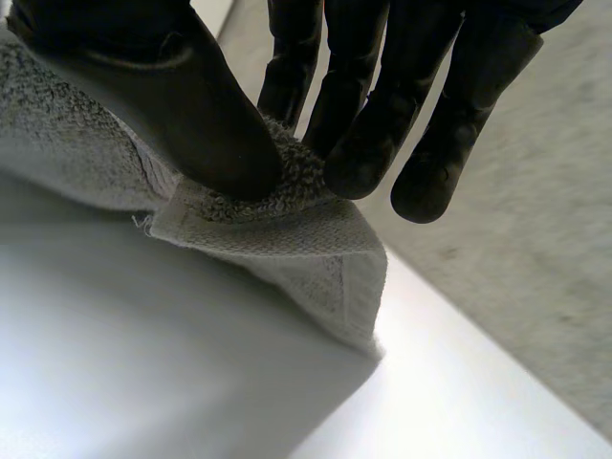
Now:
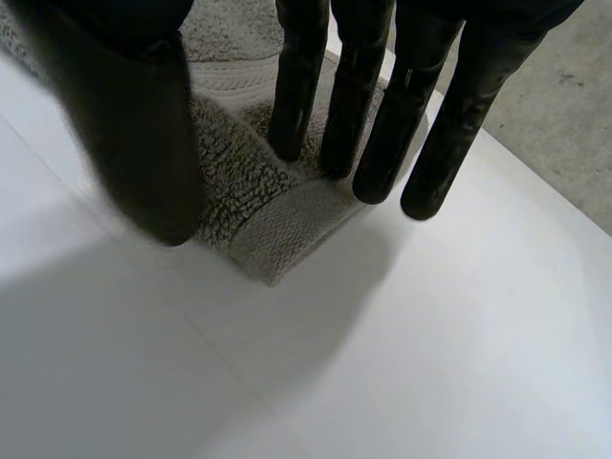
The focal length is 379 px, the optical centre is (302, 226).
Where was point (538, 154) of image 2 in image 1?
[552, 376]
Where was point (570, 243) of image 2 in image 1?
out of view
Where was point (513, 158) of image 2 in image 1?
[531, 379]
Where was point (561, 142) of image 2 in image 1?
[570, 369]
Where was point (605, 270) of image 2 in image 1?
out of view
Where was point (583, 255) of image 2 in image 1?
out of view
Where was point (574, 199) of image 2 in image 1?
[591, 420]
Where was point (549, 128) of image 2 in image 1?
[557, 356]
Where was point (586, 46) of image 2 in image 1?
[575, 298]
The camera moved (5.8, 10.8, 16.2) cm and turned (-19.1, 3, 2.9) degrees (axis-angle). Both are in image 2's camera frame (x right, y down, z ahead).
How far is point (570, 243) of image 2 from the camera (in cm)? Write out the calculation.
In image 1: out of view, so can't triangulate
Depth by eye: about 39.3 cm
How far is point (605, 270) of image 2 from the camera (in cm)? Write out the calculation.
In image 1: out of view, so can't triangulate
Depth by eye: about 38.7 cm
